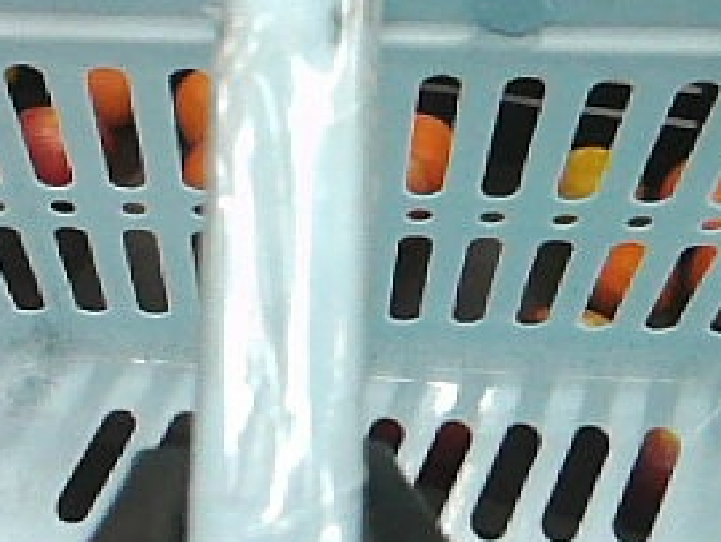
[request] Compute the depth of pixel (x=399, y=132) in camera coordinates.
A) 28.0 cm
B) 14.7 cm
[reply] A
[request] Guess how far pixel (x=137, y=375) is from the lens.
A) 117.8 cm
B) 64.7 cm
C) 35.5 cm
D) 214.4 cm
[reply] C
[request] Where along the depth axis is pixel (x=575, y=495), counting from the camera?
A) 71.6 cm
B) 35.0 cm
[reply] B
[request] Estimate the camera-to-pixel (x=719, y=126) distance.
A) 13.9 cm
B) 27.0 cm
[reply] B
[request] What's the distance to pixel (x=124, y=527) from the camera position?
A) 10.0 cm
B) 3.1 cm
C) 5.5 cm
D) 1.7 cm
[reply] A
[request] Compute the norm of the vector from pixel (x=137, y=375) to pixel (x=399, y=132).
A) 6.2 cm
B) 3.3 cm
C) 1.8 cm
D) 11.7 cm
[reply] D
